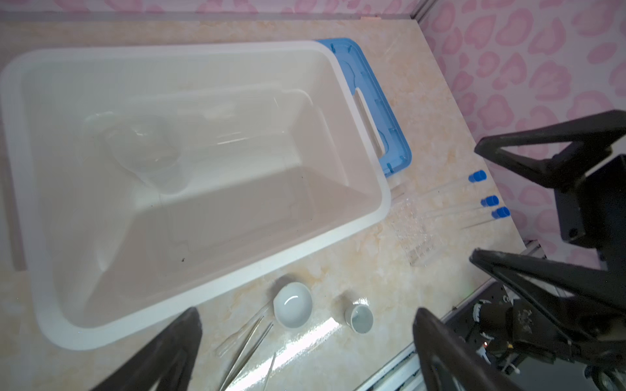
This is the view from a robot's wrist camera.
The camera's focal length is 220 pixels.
Which way, right or left, should you tell someone standing in front of the camera and facing it to turn so the blue cap at x=479, y=175 is straight ahead?
left
If the items were listed from top to bottom as they appear in the image, would the handle at x=364, y=110 come before the blue cap at x=479, y=175?
yes
To spot the blue cap at x=479, y=175 near the beginning of an edge-to-edge sweep of the photo, should the sweep begin at the right or left edge?
right
If the gripper needs to retreat from the handle at x=364, y=110, does it go left or right from the camera's viewpoint?
left
Turn the image a quarter turn counterclockwise. Which of the blue cap at x=479, y=175 or the handle at x=364, y=110 would then be further left?
the handle
